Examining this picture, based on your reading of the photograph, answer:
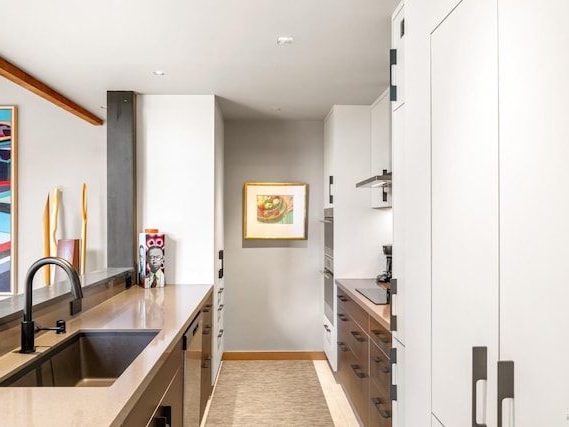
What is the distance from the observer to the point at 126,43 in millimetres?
2597

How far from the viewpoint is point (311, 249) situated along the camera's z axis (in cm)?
474

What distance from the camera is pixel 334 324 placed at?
410cm

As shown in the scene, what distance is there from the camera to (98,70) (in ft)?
10.0

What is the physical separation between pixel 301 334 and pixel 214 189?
6.32 ft

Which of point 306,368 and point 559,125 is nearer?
point 559,125

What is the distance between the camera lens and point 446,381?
1166mm

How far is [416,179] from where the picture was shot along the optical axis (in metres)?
1.44

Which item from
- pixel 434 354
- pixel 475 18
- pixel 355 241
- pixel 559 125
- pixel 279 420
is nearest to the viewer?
pixel 559 125

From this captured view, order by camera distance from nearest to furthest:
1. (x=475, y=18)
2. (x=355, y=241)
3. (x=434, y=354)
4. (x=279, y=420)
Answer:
(x=475, y=18)
(x=434, y=354)
(x=279, y=420)
(x=355, y=241)

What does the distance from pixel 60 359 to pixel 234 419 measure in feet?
5.71

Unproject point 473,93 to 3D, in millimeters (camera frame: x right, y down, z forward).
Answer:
(430, -273, 1035)

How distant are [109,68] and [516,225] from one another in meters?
2.87

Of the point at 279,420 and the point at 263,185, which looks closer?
the point at 279,420

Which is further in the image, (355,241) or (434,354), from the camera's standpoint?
(355,241)

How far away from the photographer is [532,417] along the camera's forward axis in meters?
0.81

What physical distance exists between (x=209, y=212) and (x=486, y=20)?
2897mm

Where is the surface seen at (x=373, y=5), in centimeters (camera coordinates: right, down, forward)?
(42, -97, 213)

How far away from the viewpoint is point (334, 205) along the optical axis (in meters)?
4.08

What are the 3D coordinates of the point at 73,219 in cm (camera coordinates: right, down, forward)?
(-219, 6, 470)

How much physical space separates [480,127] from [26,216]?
15.4ft

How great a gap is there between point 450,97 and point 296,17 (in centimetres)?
133

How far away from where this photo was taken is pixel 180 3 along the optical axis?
6.92 feet
